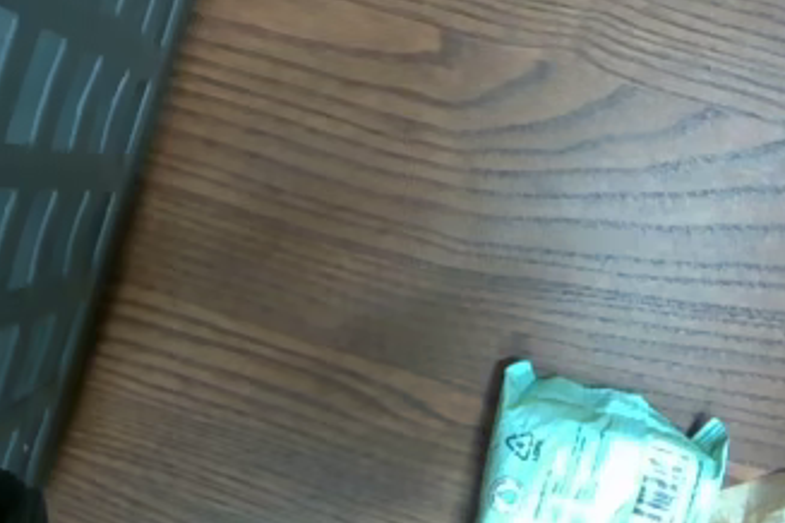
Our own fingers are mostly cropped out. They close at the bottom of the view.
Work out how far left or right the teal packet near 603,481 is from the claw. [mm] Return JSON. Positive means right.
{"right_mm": 66}
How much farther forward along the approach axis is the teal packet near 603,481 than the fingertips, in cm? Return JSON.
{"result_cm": 12.6}
